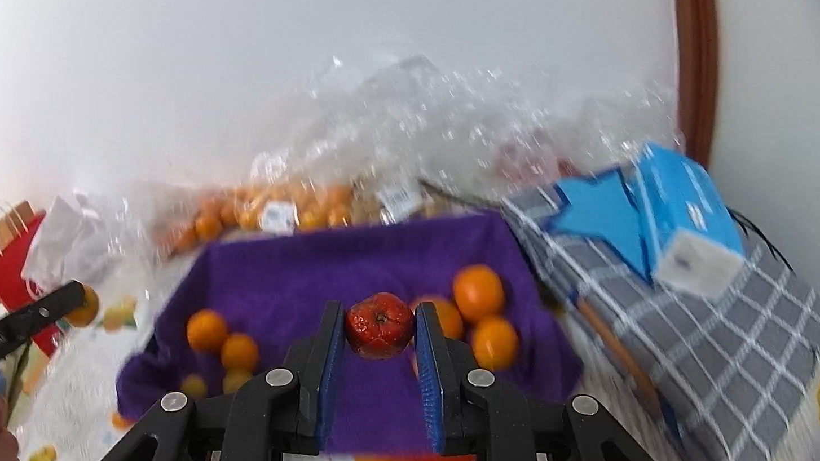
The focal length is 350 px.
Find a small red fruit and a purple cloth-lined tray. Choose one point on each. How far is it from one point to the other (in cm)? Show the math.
Small red fruit: at (380, 322), depth ≈ 10.8 cm
Purple cloth-lined tray: at (271, 288), depth ≈ 34.0 cm
Offset across the image ≈ 11.7 cm
Depth offset = 34.0 - 10.8 = 23.2 cm
Straight-line distance = √(offset across the image² + depth offset²) = √(11.7² + 23.2²) = 26.0 cm
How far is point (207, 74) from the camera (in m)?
0.433
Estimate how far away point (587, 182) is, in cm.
31.3
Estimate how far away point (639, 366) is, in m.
0.163
